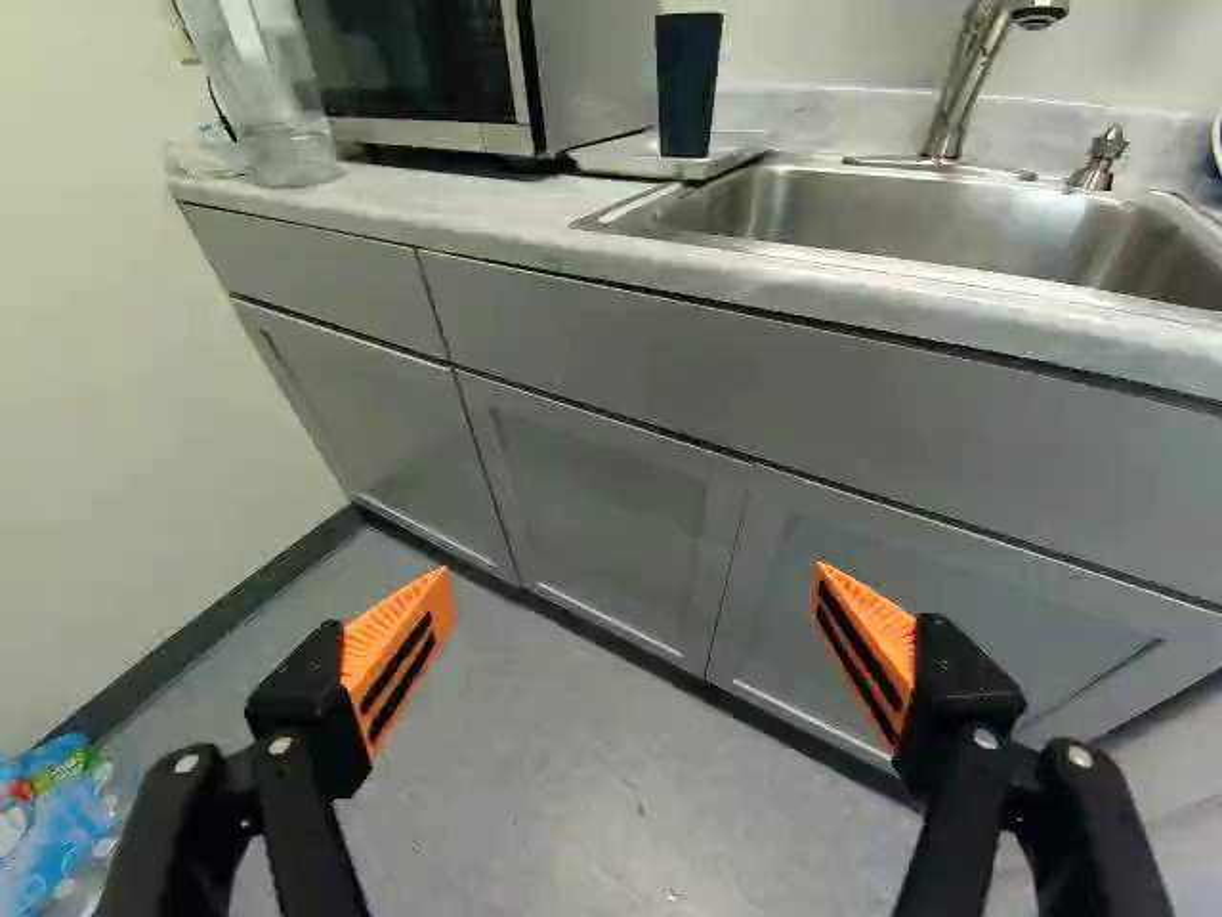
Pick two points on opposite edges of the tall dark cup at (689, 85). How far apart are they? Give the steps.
Actual span ≈ 7.9 cm
Edges: (657, 85), (715, 85)
Apparent span = 715 − 657 = 58 px
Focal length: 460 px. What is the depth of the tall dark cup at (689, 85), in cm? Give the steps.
Depth = focal length × actual span / apparent span = 460 × 7.9 / 58 = 62.7 cm
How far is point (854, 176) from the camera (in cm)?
69.8
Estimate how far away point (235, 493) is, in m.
1.095
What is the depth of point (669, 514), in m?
0.647
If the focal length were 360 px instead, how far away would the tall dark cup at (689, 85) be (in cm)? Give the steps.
Depth = focal length × actual span / apparent span = 360 × 7.9 / 58 = 49.0 cm
